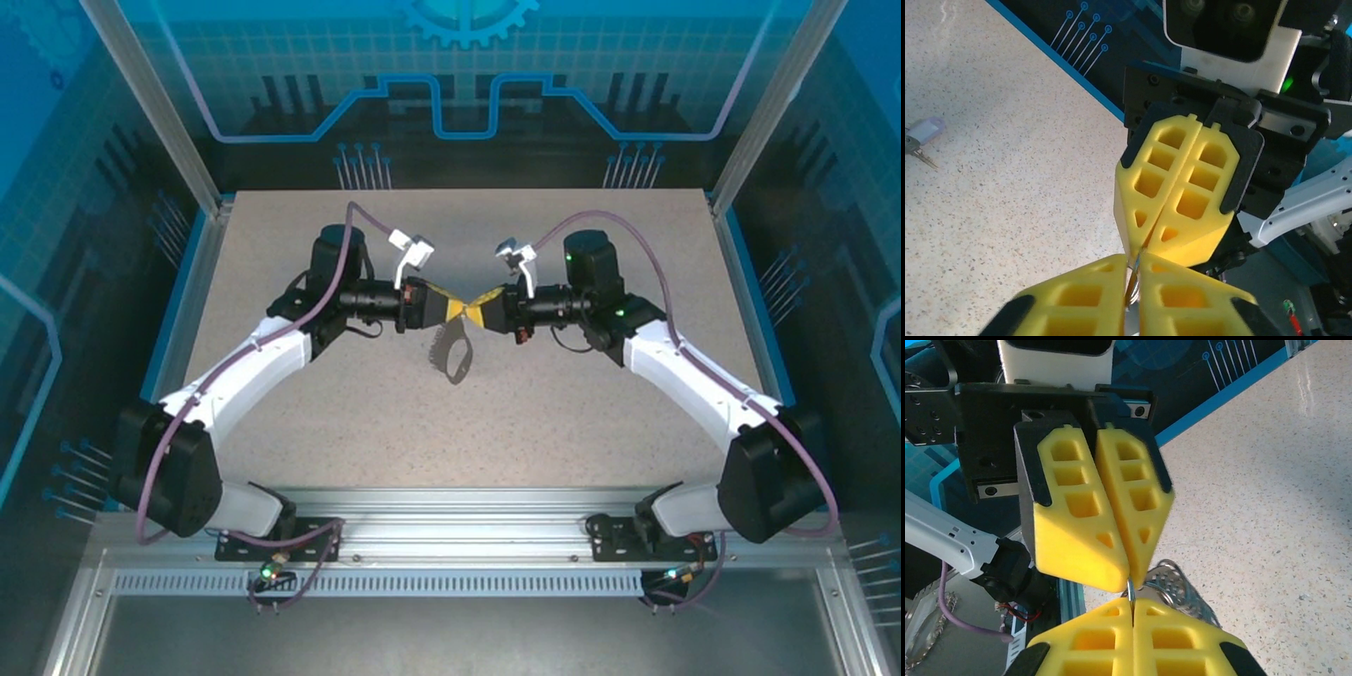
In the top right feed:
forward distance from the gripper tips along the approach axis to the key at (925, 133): 25 centimeters
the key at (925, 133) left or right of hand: left
